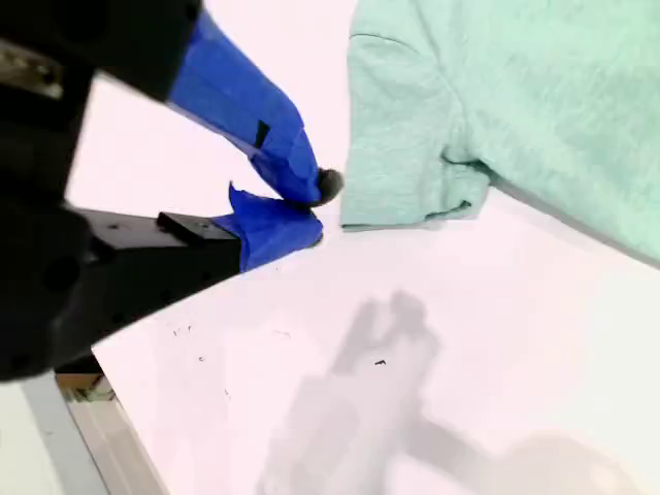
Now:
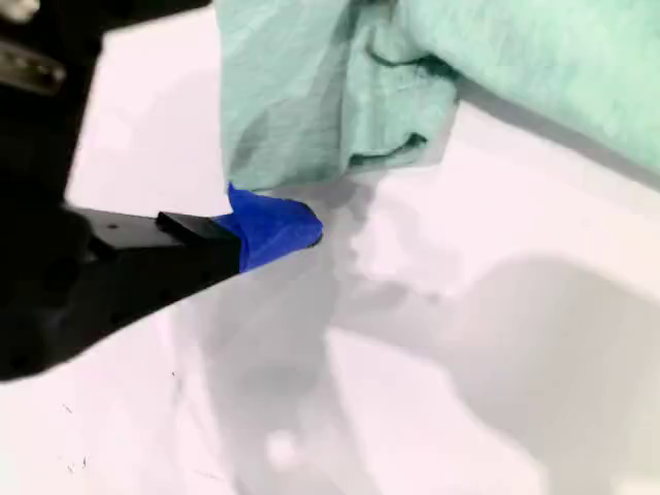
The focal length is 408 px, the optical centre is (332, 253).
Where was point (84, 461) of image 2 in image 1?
[187, 330]
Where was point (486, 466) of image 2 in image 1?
[470, 331]
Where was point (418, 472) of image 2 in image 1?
[429, 336]
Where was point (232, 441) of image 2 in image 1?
[309, 317]
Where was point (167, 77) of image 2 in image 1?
[332, 93]
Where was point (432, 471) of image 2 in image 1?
[438, 335]
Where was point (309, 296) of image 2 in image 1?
[387, 227]
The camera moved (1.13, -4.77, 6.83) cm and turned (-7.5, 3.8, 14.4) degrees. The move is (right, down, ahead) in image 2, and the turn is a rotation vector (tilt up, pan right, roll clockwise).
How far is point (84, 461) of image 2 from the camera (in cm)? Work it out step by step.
Match in image 1: (187, 330)
Lens distortion: small
With the camera's turn undone = (187, 330) rotated by (7.5, -3.8, -14.4) degrees = (177, 314)
Parallax in y = 314 - 461 = -147 px
Pixels from centre = 314 - 253 = 61 px
Depth = (focal length × move down - pixels from centre × move ahead) / parallax = (408 × (-4.77) - 61 × 6.83) / (-147) = (-1946.16 - 416.63) / (-147) = -2362.79 / (-147) = 16.1 cm
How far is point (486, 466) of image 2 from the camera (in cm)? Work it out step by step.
Match in image 1: (470, 331)
Lens distortion: small
With the camera's turn undone = (470, 331) rotated by (7.5, -3.8, -14.4) degrees = (447, 244)
Parallax in y = 244 - 466 = -222 px
Pixels from centre = 244 - 253 = -9 px
Depth = (focal length × move down - pixels from centre × move ahead) / parallax = (408 × (-4.77) - (-9) × 6.83) / (-222) = (-1946.16 - (-61.47)) / (-222) = -1884.69 / (-222) = 8.5 cm
